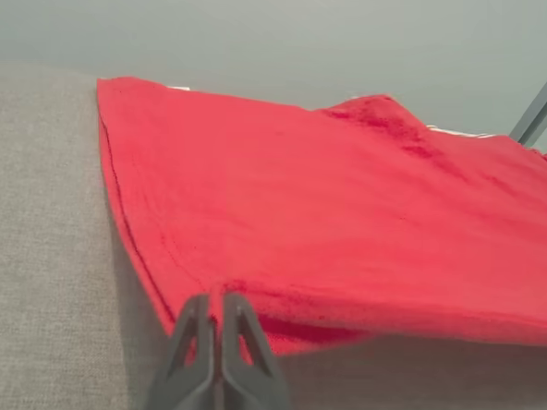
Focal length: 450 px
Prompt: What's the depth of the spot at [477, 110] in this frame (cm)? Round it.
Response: I'd say 82 centimeters.

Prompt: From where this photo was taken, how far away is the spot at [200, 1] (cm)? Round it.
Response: It's 65 centimeters away.

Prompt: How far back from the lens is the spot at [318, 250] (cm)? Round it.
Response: It's 23 centimeters away.

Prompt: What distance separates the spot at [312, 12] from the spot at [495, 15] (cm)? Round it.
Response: Looks like 27 centimeters.

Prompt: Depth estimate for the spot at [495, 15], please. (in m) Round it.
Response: Roughly 0.73 meters from the viewpoint.

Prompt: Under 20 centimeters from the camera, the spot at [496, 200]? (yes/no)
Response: no

